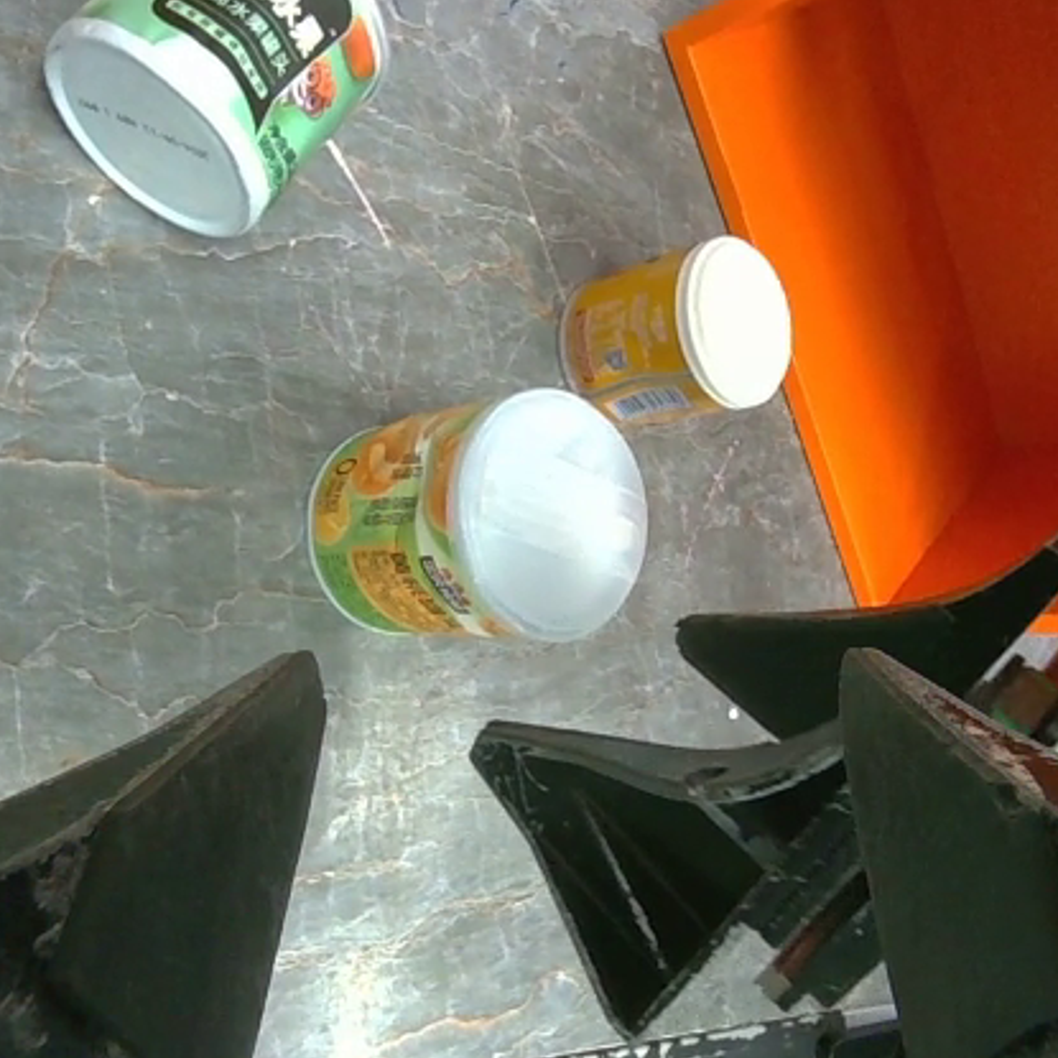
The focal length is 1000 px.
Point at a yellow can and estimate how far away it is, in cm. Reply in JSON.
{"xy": [679, 330], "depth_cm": 37.2}
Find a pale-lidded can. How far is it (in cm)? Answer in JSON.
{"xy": [483, 516], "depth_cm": 27.3}
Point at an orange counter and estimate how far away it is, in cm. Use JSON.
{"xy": [959, 266], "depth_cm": 67.5}
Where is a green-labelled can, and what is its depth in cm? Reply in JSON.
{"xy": [220, 75], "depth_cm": 24.6}
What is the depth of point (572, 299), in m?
0.420
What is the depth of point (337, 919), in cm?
33.1
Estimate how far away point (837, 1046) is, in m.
0.530
